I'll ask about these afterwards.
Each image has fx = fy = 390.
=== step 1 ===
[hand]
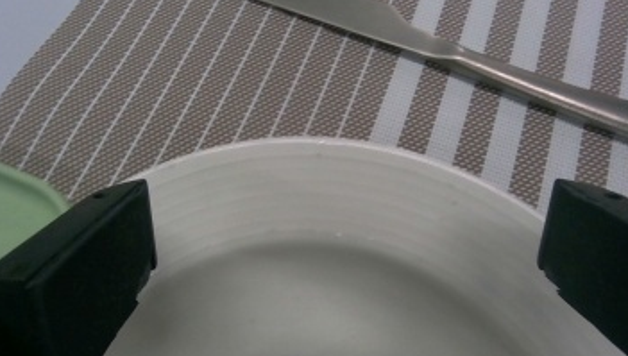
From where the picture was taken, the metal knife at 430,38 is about 6.5 inches away.
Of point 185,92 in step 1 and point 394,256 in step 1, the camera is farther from point 185,92 in step 1.
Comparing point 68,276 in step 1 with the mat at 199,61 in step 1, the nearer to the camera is point 68,276 in step 1.
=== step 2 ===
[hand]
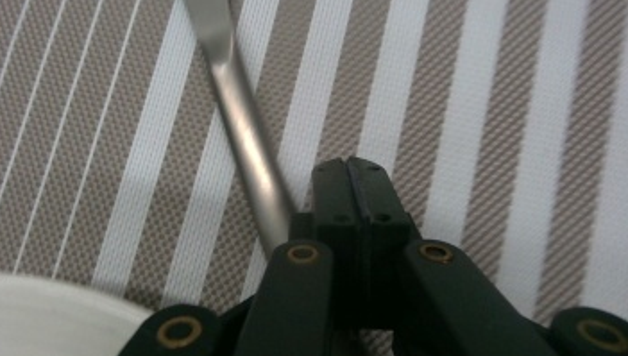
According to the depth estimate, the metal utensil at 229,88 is 4.5 inches from the camera.
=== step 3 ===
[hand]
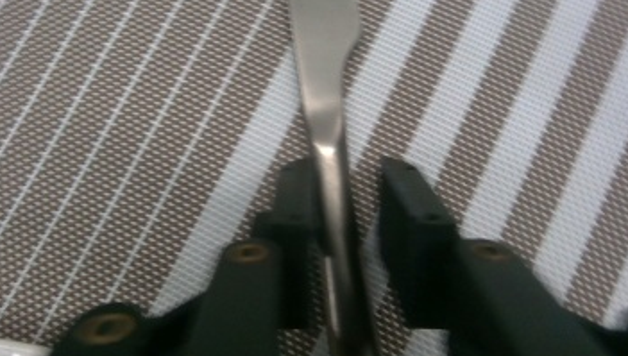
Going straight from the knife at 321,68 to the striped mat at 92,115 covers 2.7 inches.
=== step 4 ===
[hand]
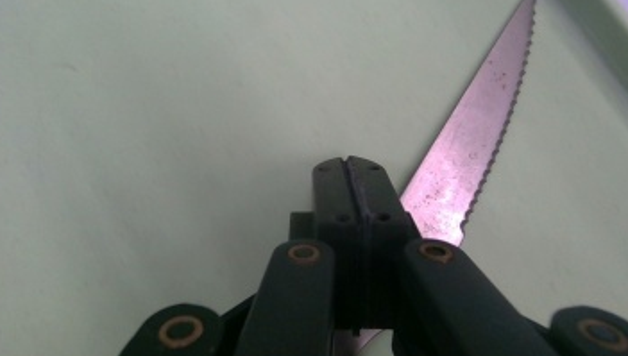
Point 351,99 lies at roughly 4.5 inches from the camera.
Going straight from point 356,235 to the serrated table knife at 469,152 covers 2.1 inches.
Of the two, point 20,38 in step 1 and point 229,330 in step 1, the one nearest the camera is point 229,330 in step 1.
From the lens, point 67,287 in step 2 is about 3.2 inches away.
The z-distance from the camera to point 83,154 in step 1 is 6.1 inches.
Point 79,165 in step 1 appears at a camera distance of 6.0 inches.
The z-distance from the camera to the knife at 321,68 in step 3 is 4.3 inches.
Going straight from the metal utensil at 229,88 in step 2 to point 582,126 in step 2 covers 4.0 inches.
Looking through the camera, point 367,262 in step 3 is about 3.6 inches away.
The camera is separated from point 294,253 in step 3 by 2.8 inches.
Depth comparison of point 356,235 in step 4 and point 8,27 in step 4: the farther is point 8,27 in step 4.
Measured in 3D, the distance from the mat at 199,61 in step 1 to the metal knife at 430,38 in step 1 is 3.9 inches.
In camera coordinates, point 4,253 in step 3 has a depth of 4.3 inches.
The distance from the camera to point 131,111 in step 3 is 4.5 inches.
